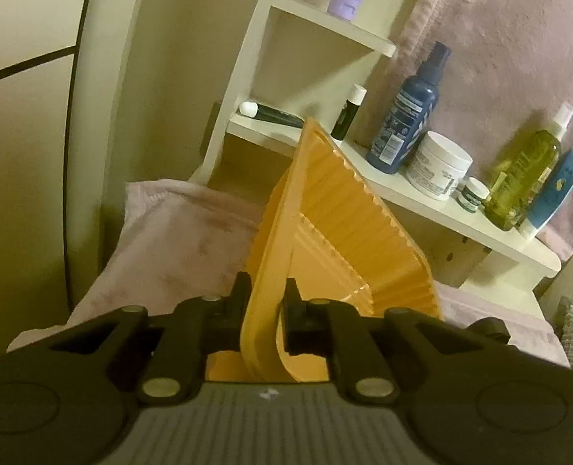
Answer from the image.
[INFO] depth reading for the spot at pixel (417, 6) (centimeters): 31.0
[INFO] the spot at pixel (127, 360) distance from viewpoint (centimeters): 7.2
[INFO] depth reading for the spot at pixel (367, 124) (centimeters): 39.6
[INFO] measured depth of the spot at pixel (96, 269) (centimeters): 58.3
